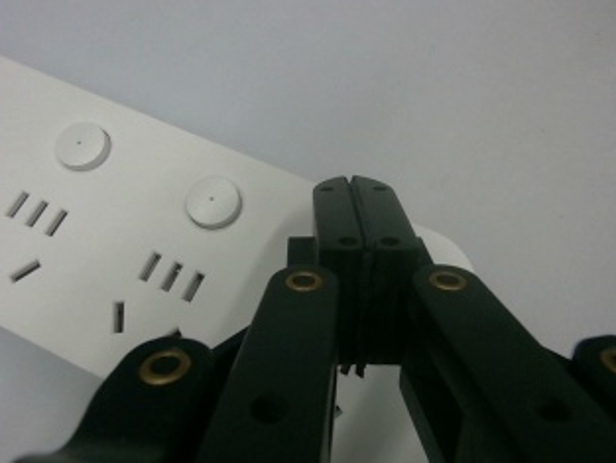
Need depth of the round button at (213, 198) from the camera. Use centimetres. 11.6
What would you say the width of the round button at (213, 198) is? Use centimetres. 1.5
